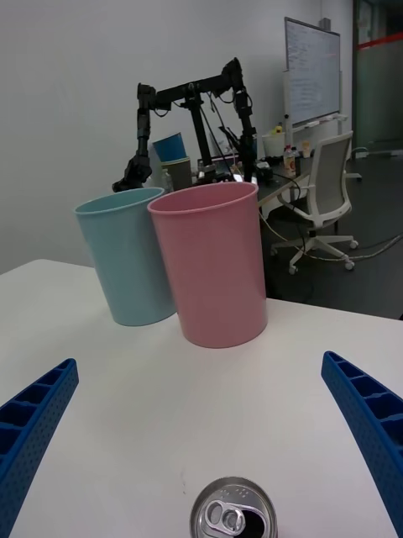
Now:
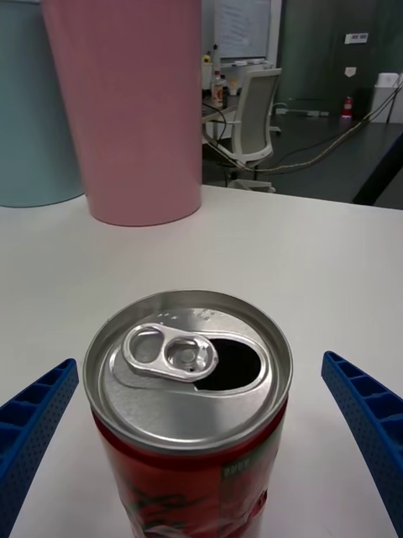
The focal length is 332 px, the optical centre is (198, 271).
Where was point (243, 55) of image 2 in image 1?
[315, 116]
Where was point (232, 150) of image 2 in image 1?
[309, 211]
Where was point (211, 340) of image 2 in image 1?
[243, 511]
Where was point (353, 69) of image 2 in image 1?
out of view
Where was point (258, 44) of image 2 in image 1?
[329, 102]
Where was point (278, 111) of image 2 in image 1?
[358, 155]
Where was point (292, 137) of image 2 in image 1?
[375, 182]
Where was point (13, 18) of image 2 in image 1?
[133, 214]
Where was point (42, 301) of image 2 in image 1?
[153, 419]
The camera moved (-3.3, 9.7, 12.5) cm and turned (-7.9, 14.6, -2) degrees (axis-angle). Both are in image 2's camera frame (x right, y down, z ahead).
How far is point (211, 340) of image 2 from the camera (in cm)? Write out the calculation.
In image 1: (243, 511)
Lens distortion: too large to triangulate
Estimated depth ≈ 8.9 cm
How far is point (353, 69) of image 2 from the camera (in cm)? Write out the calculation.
In image 1: out of view, so can't triangulate
Estimated depth ≈ 545.9 cm
